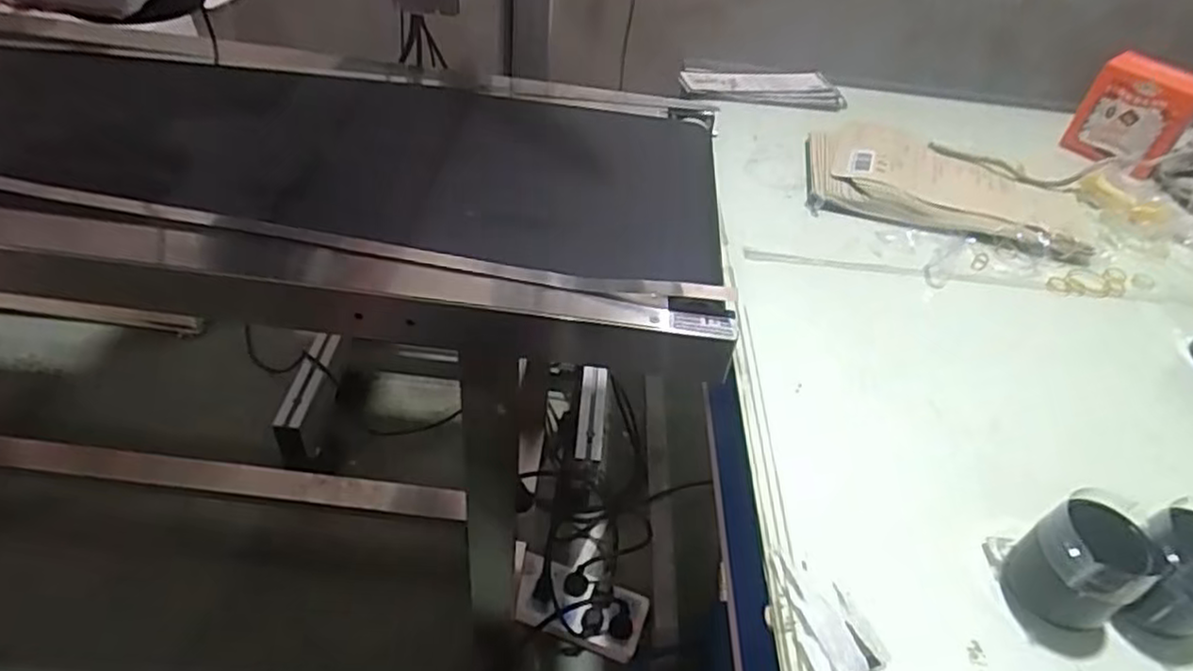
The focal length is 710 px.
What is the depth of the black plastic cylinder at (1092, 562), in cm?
48.4
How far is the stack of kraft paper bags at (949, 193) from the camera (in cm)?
87.3
